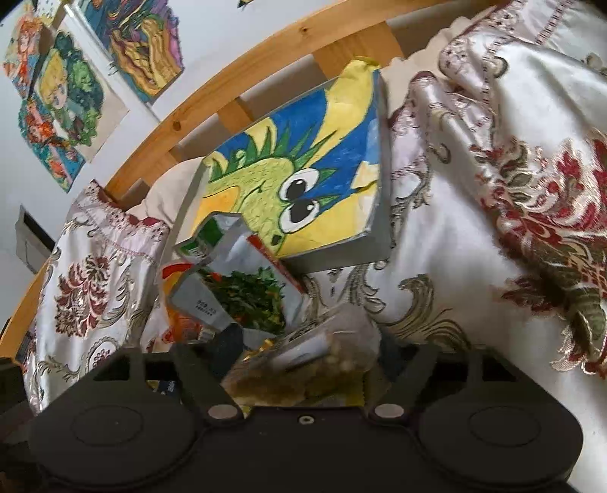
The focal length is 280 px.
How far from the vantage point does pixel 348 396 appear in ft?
0.415

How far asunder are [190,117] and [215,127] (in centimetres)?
5.2

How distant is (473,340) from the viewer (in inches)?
4.25

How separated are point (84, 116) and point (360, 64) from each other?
2.234ft

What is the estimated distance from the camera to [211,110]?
0.411 metres

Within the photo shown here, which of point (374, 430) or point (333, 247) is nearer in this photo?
point (374, 430)

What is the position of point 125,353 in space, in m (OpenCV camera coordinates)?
(-0.061, 0.030, 0.077)

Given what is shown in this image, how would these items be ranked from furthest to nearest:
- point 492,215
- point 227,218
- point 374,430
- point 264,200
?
point 264,200
point 227,218
point 492,215
point 374,430

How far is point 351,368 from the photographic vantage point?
0.130m

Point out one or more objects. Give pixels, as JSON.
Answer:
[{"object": "clear snack bag", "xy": [323, 357]}]

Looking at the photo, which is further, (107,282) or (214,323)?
(107,282)

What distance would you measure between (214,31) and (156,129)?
217 mm

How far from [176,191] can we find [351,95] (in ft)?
1.188

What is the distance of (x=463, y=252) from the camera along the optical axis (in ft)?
0.484

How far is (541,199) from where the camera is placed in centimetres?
11.3

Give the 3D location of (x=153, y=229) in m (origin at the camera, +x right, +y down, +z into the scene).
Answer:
(-0.281, -0.058, 0.462)

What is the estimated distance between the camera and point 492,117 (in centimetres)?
15.6

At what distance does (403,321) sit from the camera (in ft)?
0.507
